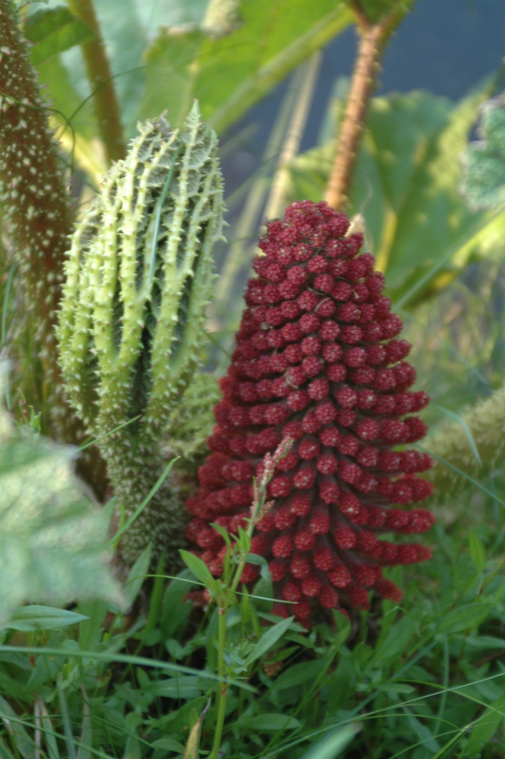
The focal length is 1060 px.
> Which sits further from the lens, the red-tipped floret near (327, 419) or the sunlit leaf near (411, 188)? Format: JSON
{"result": "sunlit leaf"}
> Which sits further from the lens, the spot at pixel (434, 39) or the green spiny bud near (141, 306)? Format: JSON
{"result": "spot at pixel (434, 39)"}
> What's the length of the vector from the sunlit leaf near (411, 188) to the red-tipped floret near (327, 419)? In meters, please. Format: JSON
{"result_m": 1.037}
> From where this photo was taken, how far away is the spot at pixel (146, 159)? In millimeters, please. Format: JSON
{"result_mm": 844}
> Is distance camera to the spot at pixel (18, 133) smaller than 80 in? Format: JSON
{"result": true}
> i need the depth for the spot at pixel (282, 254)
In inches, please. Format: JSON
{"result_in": 33.5}
